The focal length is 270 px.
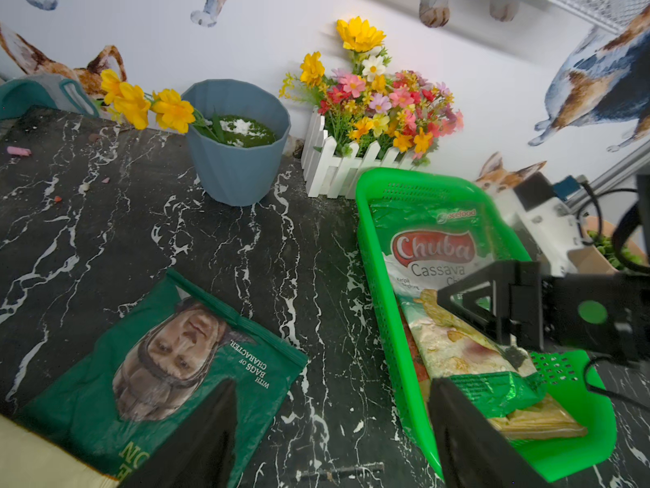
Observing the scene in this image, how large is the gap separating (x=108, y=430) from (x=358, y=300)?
0.292m

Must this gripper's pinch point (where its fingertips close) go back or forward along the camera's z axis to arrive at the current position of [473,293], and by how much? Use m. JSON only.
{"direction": "forward", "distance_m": 0.170}

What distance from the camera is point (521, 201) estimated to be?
252mm

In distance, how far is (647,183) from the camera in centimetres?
16.6

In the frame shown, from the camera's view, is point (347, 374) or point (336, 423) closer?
point (336, 423)

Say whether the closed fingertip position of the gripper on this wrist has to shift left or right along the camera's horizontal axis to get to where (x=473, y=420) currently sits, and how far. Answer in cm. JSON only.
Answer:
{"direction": "right", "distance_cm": 3.5}

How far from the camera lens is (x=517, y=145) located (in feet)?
1.840

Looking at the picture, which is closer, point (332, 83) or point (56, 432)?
point (56, 432)

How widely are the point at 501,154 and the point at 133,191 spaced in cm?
69.2

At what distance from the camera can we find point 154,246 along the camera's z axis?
36.7 centimetres

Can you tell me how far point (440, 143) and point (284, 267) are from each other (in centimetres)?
40.3

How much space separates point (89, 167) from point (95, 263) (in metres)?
0.151

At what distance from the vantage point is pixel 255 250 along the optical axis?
1.319 feet

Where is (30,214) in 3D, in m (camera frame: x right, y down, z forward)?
(-0.355, -0.034, 0.347)

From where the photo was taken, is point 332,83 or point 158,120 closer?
point 158,120

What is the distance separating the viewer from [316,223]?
0.459 metres

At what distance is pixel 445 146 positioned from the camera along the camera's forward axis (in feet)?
1.819

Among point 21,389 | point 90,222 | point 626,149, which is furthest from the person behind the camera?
point 626,149

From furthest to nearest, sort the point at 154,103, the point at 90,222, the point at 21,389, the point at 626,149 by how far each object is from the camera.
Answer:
the point at 626,149 > the point at 90,222 > the point at 21,389 > the point at 154,103

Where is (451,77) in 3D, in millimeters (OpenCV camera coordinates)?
(214, -264, 445)

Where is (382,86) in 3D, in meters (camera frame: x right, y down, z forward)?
(0.083, -0.211, 0.383)

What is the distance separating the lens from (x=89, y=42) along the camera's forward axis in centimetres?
39.3

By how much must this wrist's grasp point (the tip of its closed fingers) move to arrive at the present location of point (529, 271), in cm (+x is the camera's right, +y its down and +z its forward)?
(16.9, -2.7, 12.7)

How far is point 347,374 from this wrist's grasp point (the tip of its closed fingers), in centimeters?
27.0

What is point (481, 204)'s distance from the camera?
46.6 centimetres

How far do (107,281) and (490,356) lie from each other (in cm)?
44.5

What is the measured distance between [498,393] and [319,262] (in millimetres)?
264
